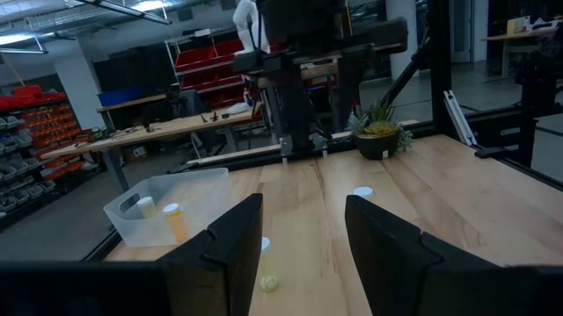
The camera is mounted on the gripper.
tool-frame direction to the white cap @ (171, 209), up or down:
Down.
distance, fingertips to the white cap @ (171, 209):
41.0 cm.
